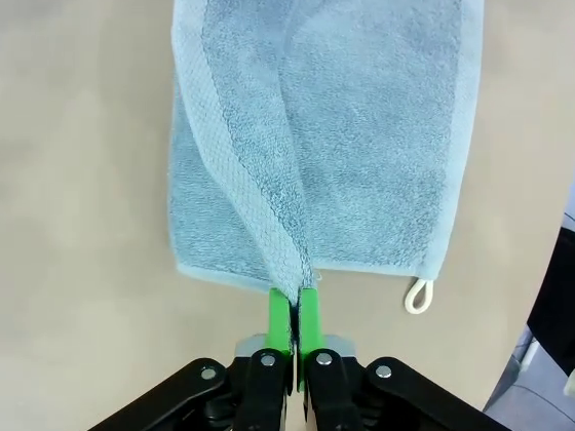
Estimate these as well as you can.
Looking through the camera, pixel column 129, row 203 is about 22.6 centimetres away.
From the look of it, pixel column 189, row 402 is 8.7 centimetres from the camera.
Pixel column 277, row 8 has a depth from the camera of 19.6 centimetres.
The distance of pixel column 189, row 402 from pixel column 277, row 8 is about 20.3 centimetres.
Going straight from pixel column 129, row 203 to pixel column 485, row 394 covers 38.5 centimetres.
